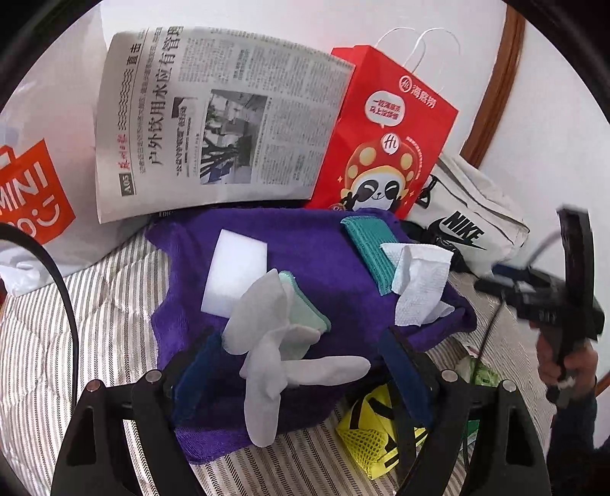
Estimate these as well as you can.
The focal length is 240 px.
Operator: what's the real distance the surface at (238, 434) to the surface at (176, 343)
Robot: Taking depth into account, the surface at (238, 434) and the surface at (176, 343) are 73 mm apart.
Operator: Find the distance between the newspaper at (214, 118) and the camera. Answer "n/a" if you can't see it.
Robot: The newspaper at (214, 118) appears at a camera distance of 190 mm.
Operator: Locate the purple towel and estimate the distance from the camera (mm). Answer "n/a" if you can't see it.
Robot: (317, 244), 309 mm
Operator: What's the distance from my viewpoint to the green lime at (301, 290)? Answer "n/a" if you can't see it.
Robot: n/a
